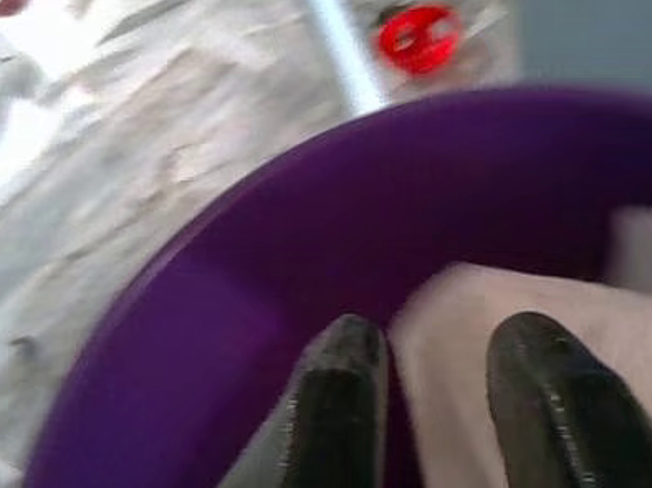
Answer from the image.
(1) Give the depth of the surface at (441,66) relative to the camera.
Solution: 123 cm
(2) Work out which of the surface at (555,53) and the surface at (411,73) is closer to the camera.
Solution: The surface at (555,53)
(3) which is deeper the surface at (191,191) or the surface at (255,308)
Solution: The surface at (191,191)
